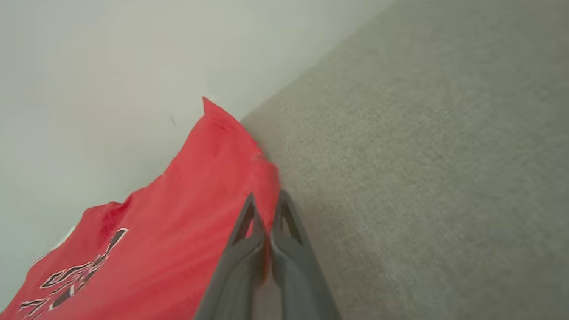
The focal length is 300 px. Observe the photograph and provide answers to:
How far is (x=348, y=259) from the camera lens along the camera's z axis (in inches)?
5.79

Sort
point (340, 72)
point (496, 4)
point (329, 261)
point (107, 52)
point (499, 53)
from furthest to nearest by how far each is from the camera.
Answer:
point (107, 52) → point (340, 72) → point (496, 4) → point (499, 53) → point (329, 261)

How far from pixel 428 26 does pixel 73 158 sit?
1.646ft

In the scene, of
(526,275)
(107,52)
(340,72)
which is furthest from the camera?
(107,52)

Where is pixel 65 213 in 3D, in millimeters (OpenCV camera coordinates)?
(-385, 93, 500)

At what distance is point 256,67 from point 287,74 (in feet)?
0.157

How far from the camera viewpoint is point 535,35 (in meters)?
0.176

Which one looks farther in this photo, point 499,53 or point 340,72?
point 340,72

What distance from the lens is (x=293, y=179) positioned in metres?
0.212

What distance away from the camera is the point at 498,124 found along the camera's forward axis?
0.151 meters

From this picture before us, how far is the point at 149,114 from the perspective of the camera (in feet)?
1.463

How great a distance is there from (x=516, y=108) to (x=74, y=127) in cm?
51.2

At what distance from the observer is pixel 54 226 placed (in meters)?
0.509

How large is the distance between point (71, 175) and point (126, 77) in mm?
195

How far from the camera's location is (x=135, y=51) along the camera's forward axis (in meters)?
0.400

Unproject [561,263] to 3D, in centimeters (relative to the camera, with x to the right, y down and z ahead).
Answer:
(10.0, 3.7, 10.0)

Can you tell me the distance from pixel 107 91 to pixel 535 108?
0.465 meters

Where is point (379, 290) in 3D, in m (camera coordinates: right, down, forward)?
(0.043, 0.059, 0.129)

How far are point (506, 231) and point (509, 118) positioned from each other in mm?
63

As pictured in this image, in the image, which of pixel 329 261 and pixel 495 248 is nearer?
pixel 495 248

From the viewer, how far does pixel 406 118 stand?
18.9cm

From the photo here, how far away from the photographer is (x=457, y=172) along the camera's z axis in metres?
0.145

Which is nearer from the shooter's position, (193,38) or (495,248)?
(495,248)
